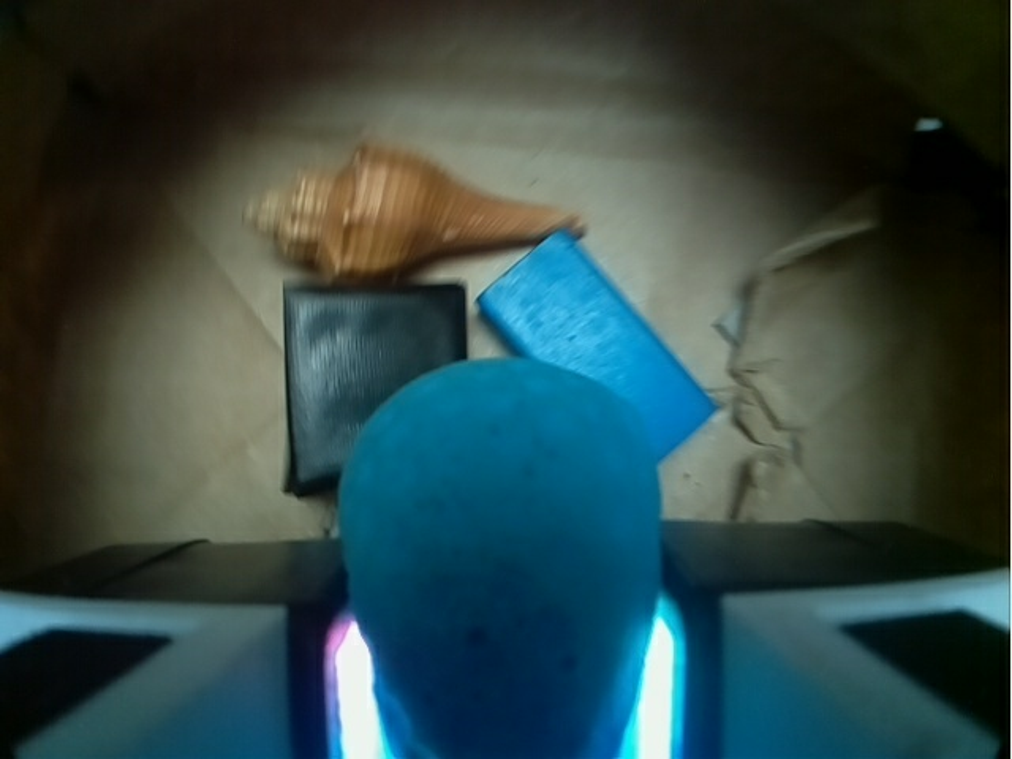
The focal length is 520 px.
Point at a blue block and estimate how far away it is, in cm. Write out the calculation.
Position in the image: (554, 307)
Edges: (517, 264), (674, 446)
Size in pixels = √((674 - 517)² + (446 - 264)²) = 240 px
Real size ≈ 6.1 cm
Depth = focal length · real size / size in pixels = 520 · 6.1 / 240 = 13.2 cm
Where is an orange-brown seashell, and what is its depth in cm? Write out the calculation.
Position in the image: (391, 212)
Edges: (399, 148), (422, 260)
Size in pixels = √((422 - 399)² + (260 - 148)²) = 114 px
Real size ≈ 2.7 cm
Depth = focal length · real size / size in pixels = 520 · 2.7 / 114 = 12.3 cm
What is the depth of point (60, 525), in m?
0.140
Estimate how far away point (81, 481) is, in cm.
14.1
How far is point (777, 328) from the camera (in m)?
0.142
